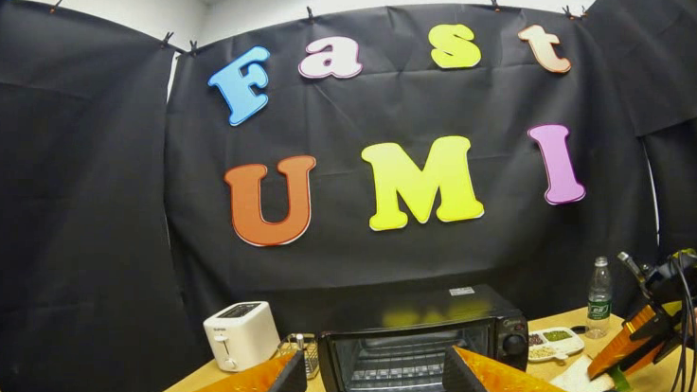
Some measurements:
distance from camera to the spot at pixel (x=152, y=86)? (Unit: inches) 34.4in.
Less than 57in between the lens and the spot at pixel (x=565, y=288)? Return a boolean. True
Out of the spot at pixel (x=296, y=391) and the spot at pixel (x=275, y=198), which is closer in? The spot at pixel (x=296, y=391) is closest.
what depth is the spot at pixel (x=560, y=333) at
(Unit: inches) About 18.5in.
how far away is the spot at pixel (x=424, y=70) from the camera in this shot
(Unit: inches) Roughly 34.9in from the viewpoint.
